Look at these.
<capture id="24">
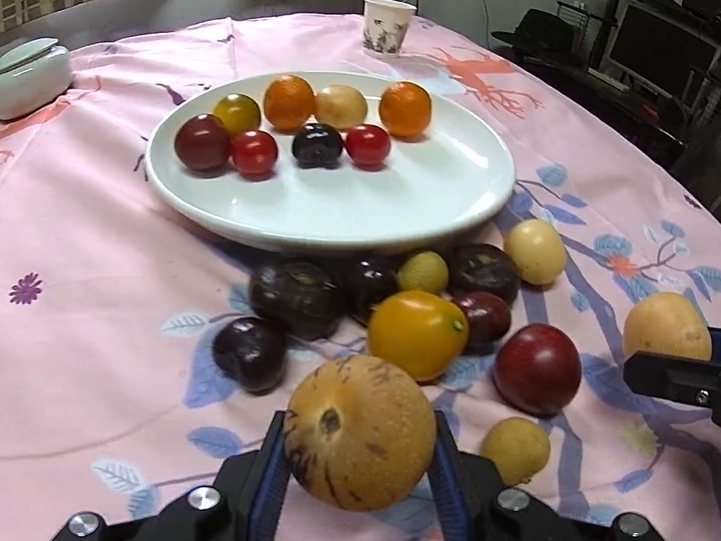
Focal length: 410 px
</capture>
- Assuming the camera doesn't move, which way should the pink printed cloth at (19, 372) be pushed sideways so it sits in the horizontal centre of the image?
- Right
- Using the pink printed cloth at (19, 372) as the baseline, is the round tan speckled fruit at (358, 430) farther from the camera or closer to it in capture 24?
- Closer
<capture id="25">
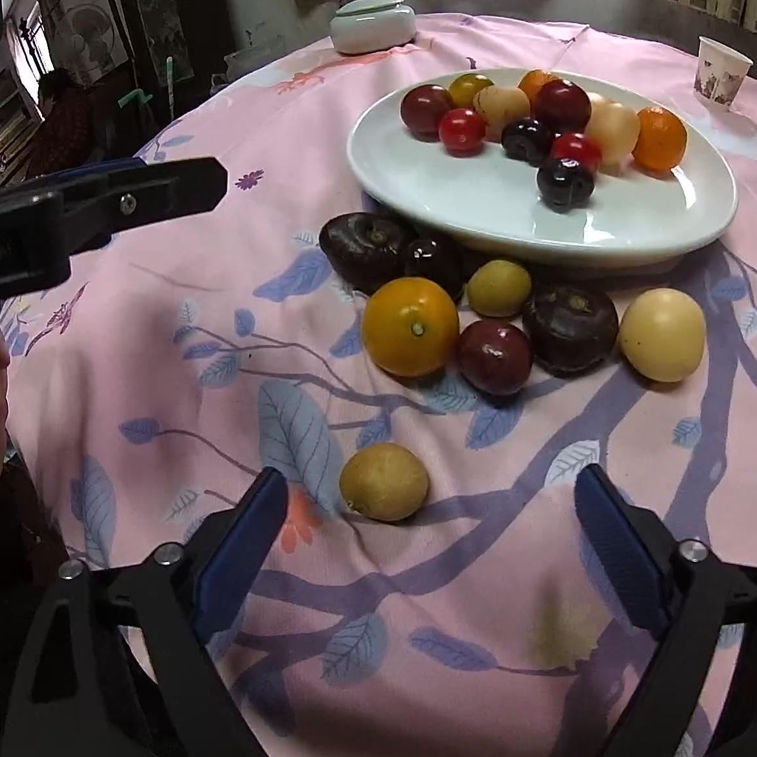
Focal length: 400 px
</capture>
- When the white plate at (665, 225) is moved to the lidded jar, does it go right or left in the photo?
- Left
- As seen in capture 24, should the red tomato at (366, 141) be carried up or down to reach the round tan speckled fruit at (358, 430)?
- Down
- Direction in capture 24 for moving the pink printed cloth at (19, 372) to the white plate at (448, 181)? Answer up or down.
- Up
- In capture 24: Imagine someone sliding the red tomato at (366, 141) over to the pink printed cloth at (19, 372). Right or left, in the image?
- Left
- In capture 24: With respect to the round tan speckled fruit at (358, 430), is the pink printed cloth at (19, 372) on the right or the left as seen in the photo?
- Left
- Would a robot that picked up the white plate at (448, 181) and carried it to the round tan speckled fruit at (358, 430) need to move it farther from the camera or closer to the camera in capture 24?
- Closer
